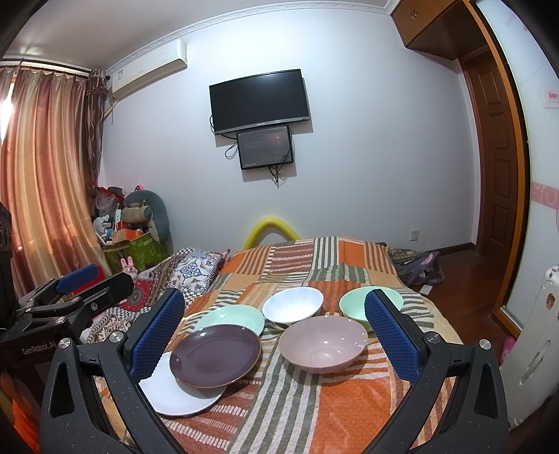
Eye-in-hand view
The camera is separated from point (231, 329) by 0.5 m.
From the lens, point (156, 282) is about 0.9 m away.
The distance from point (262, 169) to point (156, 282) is 1.1 m.
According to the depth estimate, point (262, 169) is 1.6 m from the camera.
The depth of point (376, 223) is 1.7 m.
